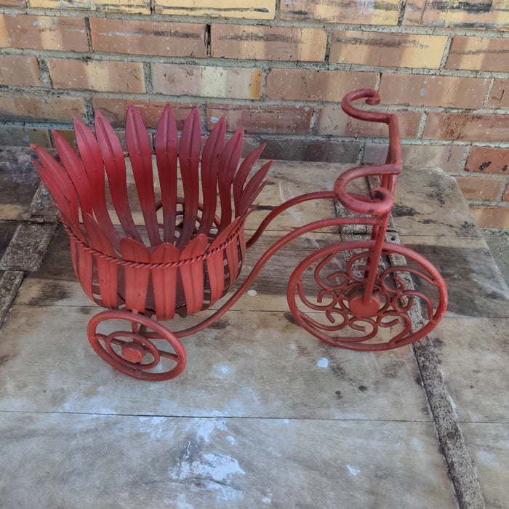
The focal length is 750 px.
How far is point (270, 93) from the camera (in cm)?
129.0
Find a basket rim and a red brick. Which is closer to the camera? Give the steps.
Basket rim: at (150, 265), depth ≈ 85.6 cm
Red brick: at (148, 38), depth ≈ 122.7 cm
Comparison: 85.6 < 122.7
Answer: basket rim
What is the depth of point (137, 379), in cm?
96.1
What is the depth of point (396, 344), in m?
0.989
